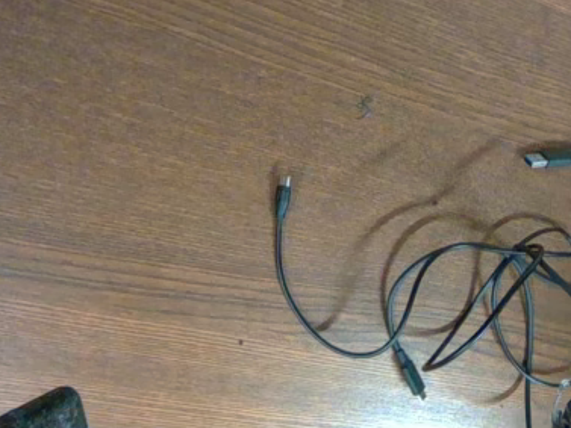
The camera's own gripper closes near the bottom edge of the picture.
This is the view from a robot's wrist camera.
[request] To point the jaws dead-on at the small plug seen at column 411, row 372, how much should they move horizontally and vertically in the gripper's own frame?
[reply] Right 5.7 cm and down 17.0 cm
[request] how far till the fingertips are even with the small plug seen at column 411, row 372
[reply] Approx. 21.2 cm
